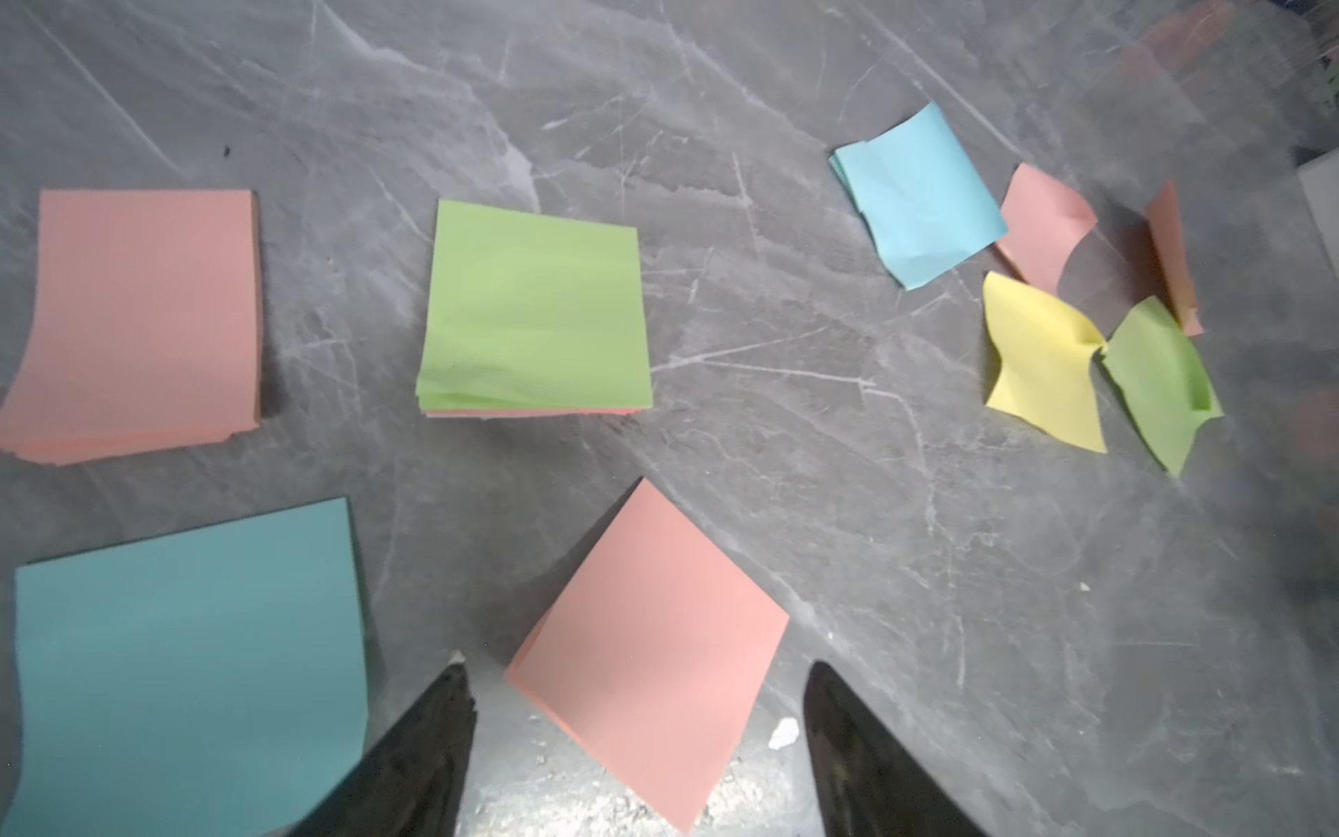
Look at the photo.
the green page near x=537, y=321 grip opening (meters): 0.075
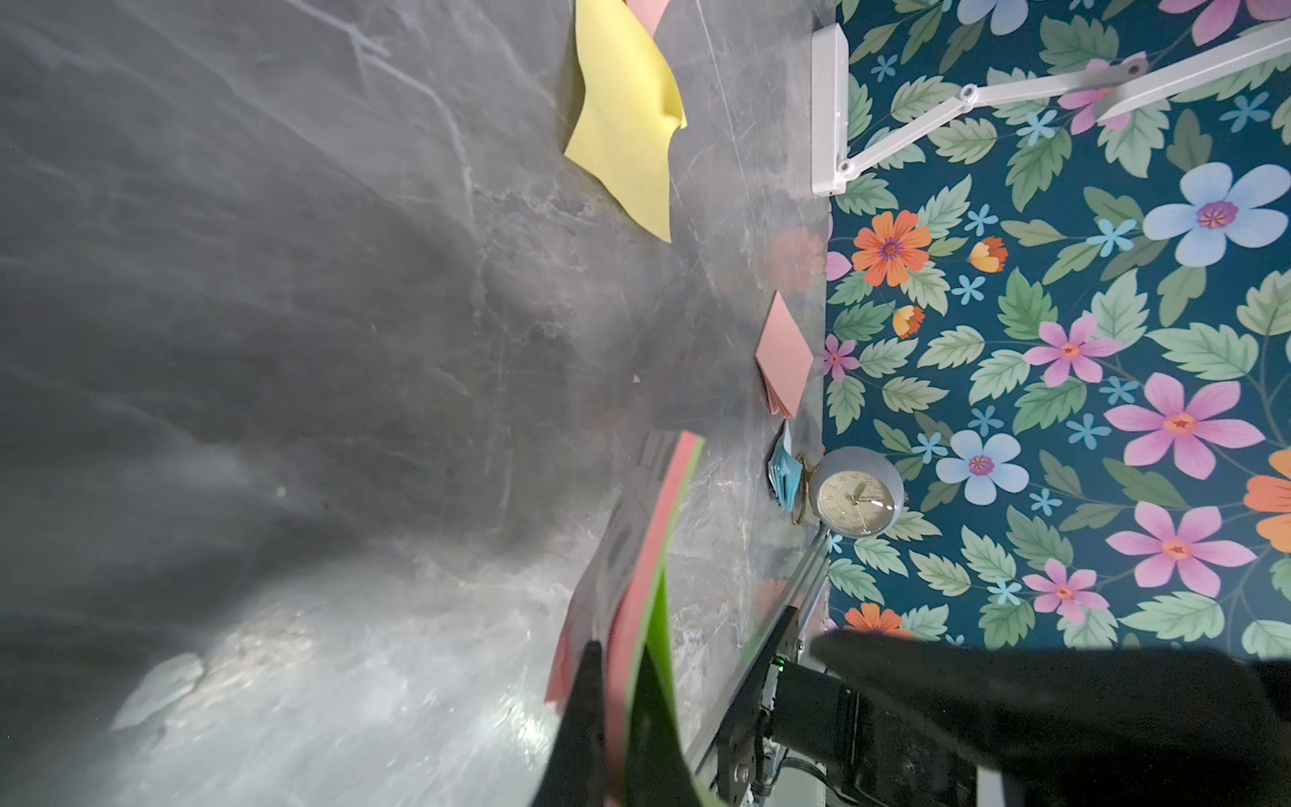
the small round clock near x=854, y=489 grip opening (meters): 0.087
